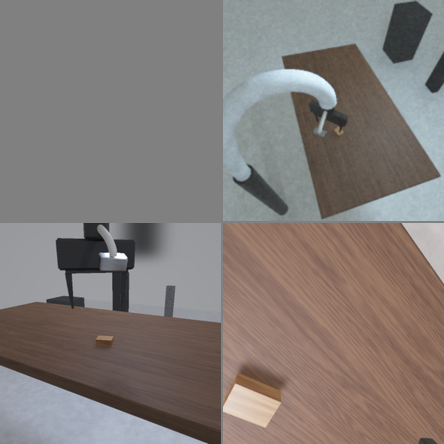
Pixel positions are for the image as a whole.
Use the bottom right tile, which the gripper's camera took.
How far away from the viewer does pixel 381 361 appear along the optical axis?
9.73 inches

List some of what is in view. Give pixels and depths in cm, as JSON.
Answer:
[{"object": "block", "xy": [251, 400], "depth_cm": 21.2}]

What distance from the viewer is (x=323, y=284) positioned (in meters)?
0.207

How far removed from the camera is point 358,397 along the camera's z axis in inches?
10.11

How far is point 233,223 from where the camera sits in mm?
175
